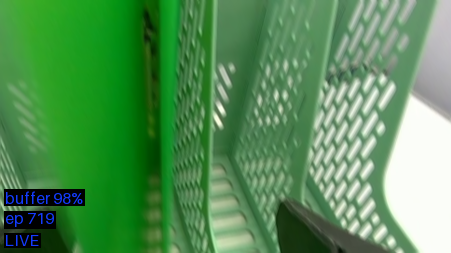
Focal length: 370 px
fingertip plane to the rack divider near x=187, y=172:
4.6 inches
